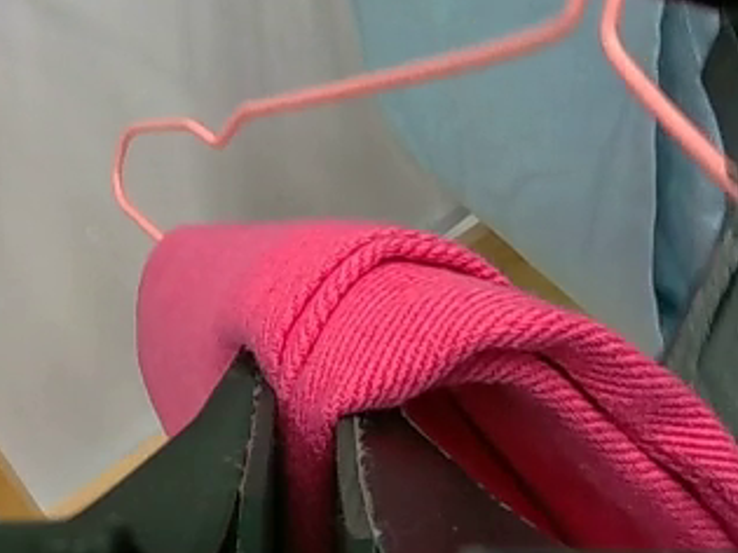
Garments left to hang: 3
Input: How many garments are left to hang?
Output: 3 garments
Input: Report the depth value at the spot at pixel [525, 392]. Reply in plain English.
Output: Depth: 11.9 cm.
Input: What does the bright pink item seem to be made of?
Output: It seems to be made of ribbed, knit-like fabric.
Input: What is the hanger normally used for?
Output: Hanging up clothes.
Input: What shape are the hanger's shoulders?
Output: They slope down, with a small notch before a rounded end.
